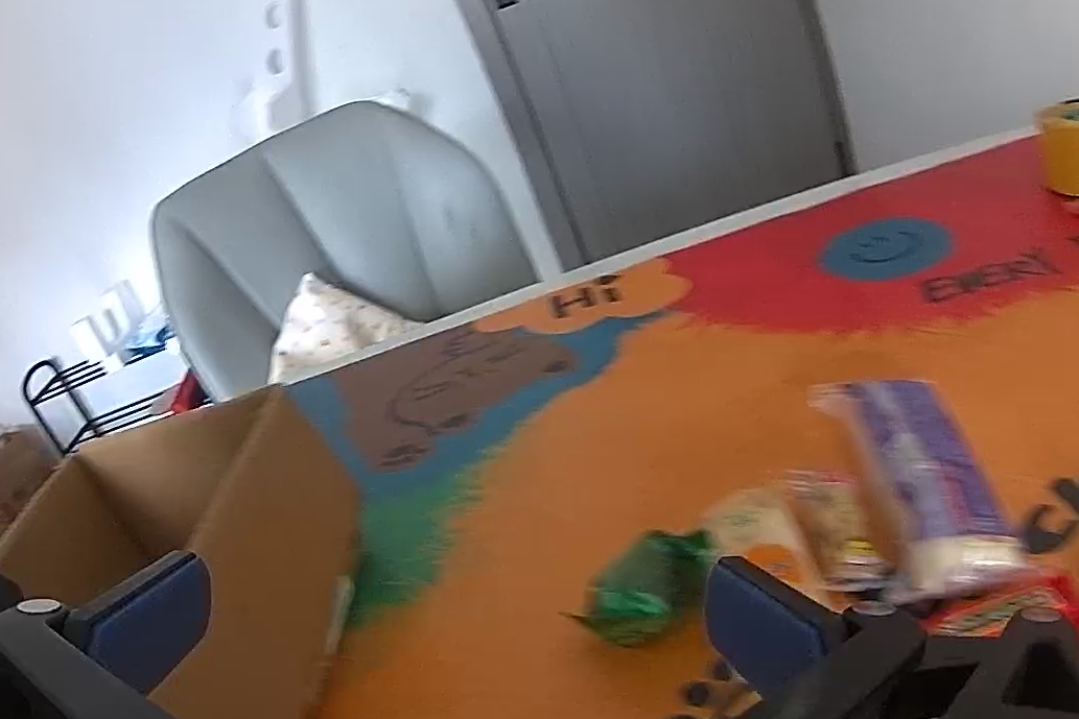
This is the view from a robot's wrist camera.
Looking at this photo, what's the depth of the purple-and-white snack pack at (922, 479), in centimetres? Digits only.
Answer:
24.9
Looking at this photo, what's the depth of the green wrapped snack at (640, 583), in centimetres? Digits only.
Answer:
26.9
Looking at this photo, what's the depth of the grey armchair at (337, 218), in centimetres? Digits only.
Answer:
103.8
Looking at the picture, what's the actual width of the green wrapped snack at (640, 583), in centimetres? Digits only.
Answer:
5.6
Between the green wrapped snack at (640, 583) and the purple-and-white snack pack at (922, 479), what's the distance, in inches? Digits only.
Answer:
4.5
